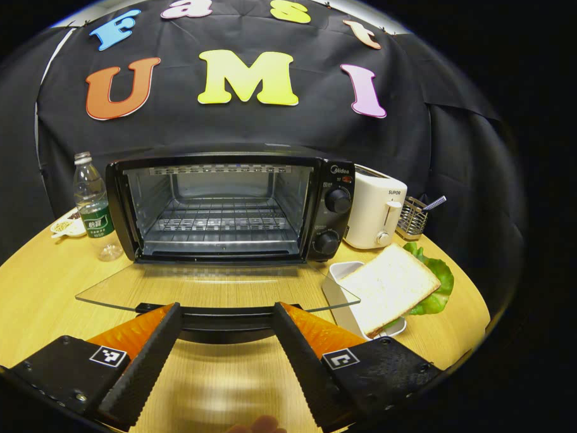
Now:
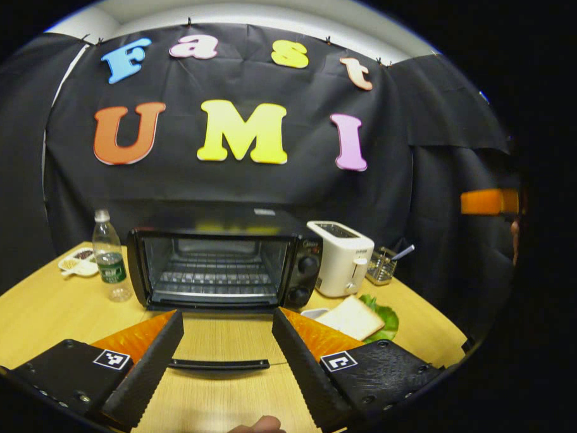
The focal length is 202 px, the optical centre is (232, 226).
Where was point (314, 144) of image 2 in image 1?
[326, 88]
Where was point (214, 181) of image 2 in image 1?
[218, 125]
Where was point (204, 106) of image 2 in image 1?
[202, 55]
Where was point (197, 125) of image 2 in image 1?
[196, 73]
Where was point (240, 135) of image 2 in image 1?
[244, 79]
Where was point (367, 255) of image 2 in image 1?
[400, 198]
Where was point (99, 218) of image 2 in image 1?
[79, 161]
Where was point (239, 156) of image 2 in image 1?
[244, 98]
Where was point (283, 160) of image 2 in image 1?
[294, 102]
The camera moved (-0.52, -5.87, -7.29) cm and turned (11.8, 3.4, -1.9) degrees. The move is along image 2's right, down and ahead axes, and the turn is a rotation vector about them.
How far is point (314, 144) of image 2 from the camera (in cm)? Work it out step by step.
In image 1: (326, 88)
Lens distortion: too large to triangulate
Depth by eye ≈ 67.7 cm
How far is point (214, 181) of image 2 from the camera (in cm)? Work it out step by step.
In image 1: (218, 125)
Lens distortion: too large to triangulate
Depth by eye ≈ 70.3 cm
